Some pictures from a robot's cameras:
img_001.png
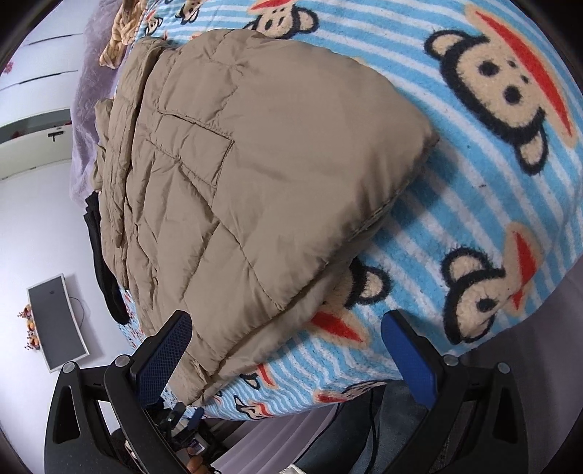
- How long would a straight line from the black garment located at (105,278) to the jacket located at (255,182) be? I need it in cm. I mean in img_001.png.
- 76.6 cm
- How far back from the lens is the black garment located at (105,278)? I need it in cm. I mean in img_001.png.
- 57.4 cm
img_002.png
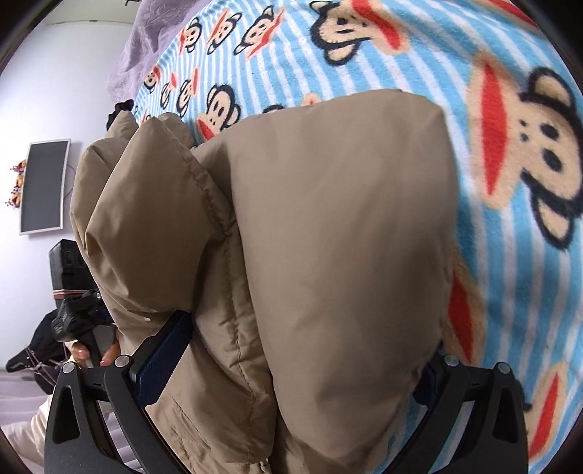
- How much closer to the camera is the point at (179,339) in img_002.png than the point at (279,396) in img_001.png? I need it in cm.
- 9.2 cm
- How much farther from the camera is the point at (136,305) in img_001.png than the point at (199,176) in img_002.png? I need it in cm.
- 28.7 cm
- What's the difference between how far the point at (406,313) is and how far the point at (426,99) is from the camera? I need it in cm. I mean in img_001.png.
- 3.6 cm
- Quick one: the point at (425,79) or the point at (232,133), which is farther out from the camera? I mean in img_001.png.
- the point at (232,133)
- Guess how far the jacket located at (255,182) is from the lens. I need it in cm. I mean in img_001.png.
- 11.0 cm
